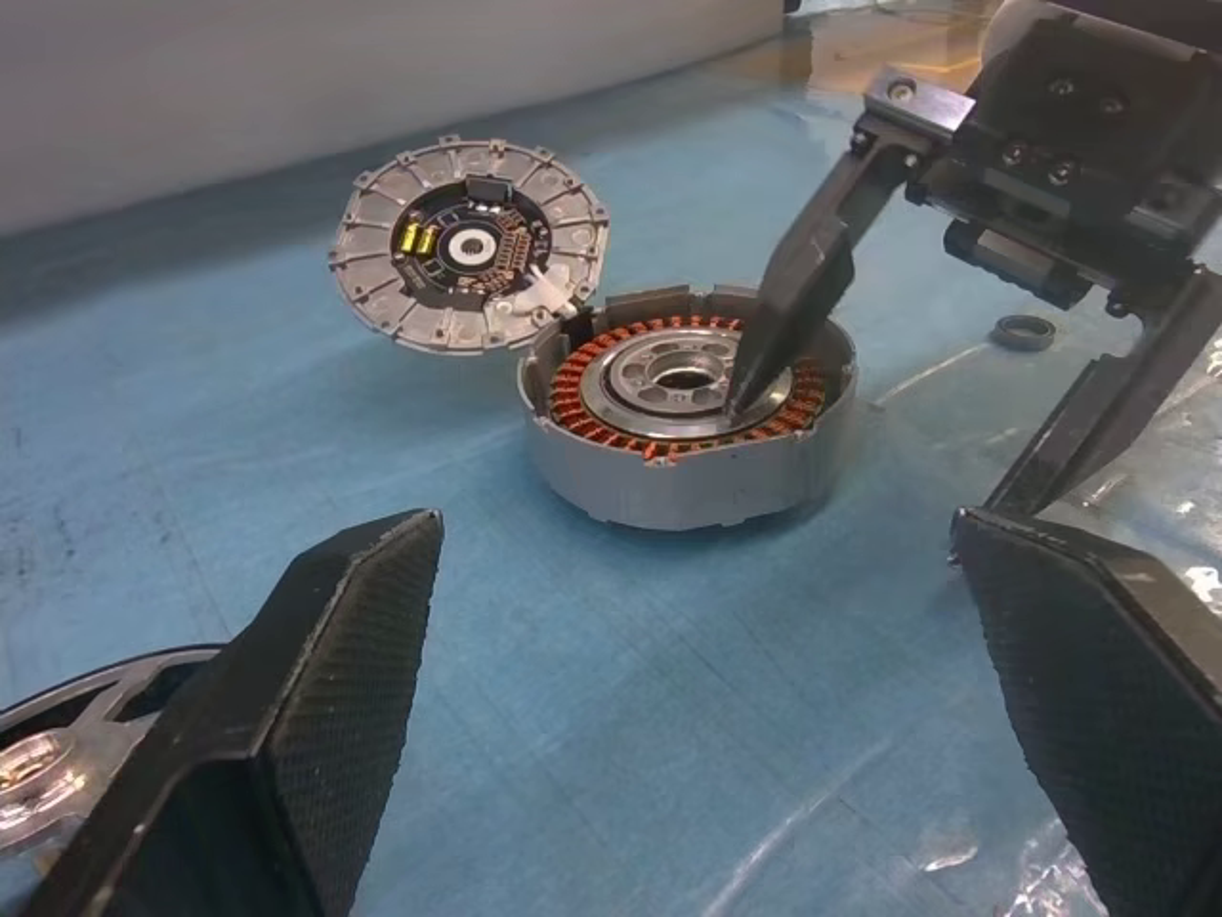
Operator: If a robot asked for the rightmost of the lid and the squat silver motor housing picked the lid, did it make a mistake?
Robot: Yes
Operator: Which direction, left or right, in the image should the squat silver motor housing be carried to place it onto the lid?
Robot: Left
